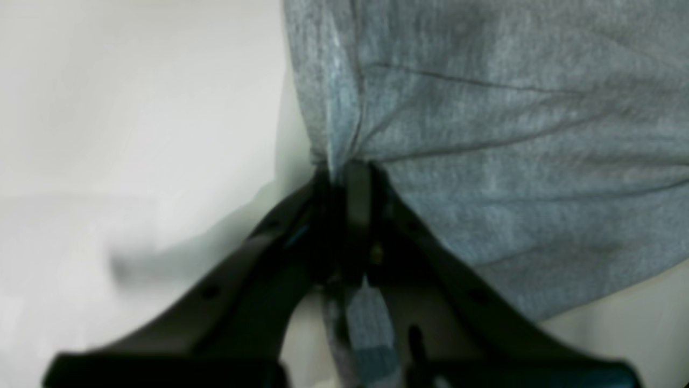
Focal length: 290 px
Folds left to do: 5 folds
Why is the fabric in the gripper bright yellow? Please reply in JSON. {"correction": "The fabric is not bright yellow; it is a bluish grey."}
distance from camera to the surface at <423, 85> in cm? 12.3 centimeters
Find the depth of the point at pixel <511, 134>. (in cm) 13.7 centimeters
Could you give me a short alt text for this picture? A dark gripper closes on the edge of some fabric above a pale surface.
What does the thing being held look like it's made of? It seems to be made of a soft, thin woven or knitted fabric.
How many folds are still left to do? There are 5 folds left to do.
